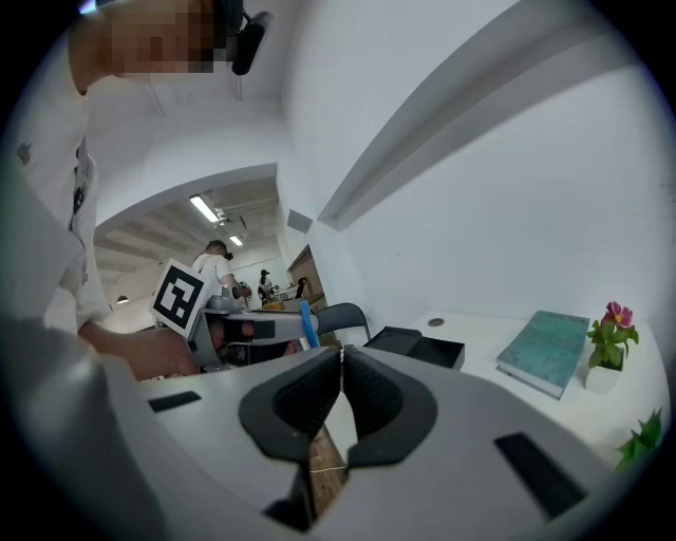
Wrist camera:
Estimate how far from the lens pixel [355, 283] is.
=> 129.0 cm.
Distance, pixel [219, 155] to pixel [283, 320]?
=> approx 171.1 cm
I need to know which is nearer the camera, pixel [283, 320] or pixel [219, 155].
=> Pixel [283, 320] is nearer.
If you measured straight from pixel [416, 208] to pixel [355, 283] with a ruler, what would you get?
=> Somewhere around 80.8 cm.
